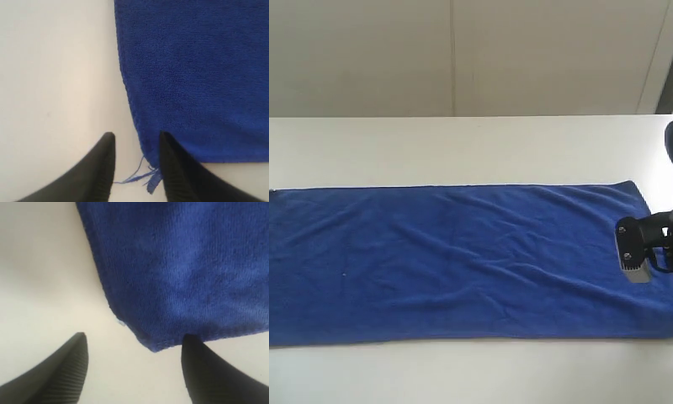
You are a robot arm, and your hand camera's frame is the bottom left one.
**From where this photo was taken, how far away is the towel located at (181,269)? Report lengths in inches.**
Around 4.2 in.

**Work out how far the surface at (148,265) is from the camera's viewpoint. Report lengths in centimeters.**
10.7 cm.

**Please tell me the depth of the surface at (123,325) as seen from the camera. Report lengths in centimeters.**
Around 14.5 cm.

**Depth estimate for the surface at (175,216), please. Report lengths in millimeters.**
About 92 mm.

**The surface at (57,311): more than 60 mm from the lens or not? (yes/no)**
yes

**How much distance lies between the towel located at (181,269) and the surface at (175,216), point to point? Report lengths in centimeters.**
Roughly 2.7 cm.

